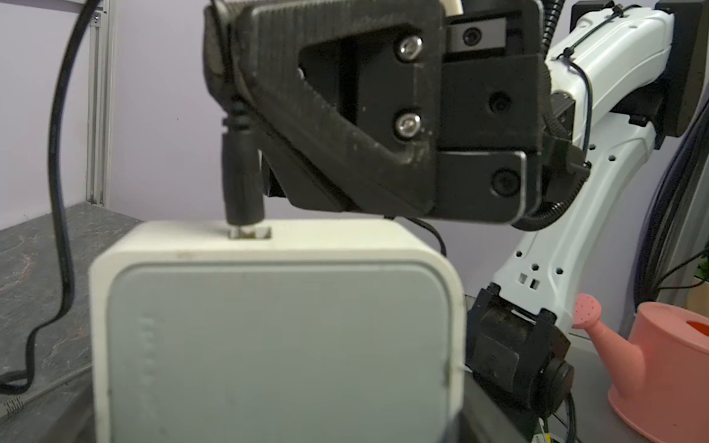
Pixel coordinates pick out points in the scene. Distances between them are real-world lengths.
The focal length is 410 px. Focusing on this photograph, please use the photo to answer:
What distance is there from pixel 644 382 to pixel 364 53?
0.56m

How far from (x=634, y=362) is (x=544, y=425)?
14.2 centimetres

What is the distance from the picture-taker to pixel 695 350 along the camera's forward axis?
0.52 meters

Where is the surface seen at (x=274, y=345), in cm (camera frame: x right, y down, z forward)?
(-1.5, 2.1, 7.8)

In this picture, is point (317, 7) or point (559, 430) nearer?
point (317, 7)

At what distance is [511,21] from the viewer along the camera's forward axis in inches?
5.45

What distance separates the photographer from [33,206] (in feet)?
2.21

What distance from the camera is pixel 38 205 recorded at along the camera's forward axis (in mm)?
686

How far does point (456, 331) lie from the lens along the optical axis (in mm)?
85

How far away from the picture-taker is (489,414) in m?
0.09

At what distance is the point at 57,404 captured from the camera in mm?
367

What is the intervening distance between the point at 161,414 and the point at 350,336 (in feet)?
0.12

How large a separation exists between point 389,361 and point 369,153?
0.157 ft

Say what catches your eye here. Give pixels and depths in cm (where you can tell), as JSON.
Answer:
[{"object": "white switch", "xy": [279, 370]}, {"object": "black plug", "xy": [242, 181], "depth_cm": 7.9}]

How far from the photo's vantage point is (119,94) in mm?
770

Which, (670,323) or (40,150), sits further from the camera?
(40,150)

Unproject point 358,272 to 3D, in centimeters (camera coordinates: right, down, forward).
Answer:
(0.0, 0.8, 7.8)

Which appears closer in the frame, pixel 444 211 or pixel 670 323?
pixel 444 211
